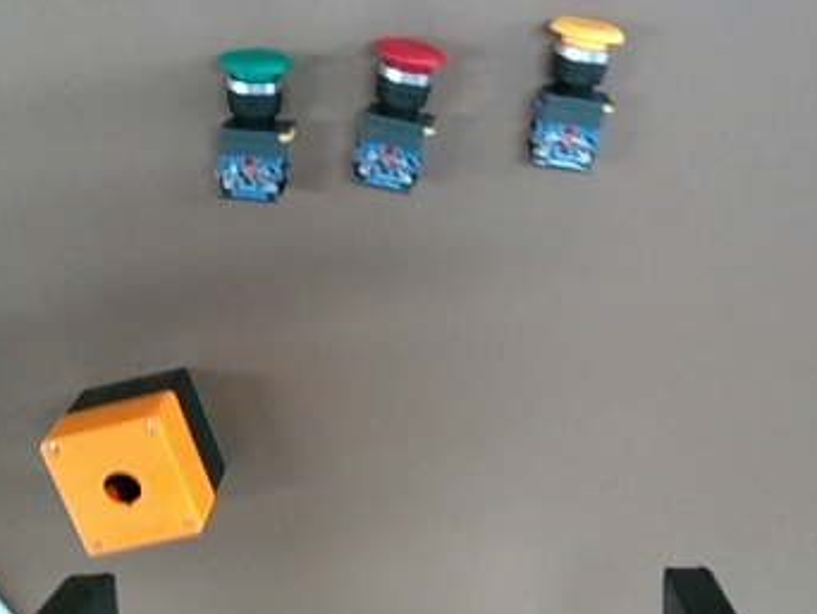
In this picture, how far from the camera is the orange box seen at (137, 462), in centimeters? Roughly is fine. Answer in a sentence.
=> The z-distance from the camera to the orange box seen at (137, 462) is 52 cm.
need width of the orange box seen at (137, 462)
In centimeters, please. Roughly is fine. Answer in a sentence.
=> The real-world width of the orange box seen at (137, 462) is close to 9 cm.
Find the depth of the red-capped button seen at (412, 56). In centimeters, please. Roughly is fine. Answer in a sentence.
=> The estimated depth of the red-capped button seen at (412, 56) from the camera is 48 cm.
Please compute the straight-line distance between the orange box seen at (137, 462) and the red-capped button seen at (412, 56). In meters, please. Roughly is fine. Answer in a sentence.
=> A string stretched from the orange box seen at (137, 462) to the red-capped button seen at (412, 56) would measure 0.27 m.
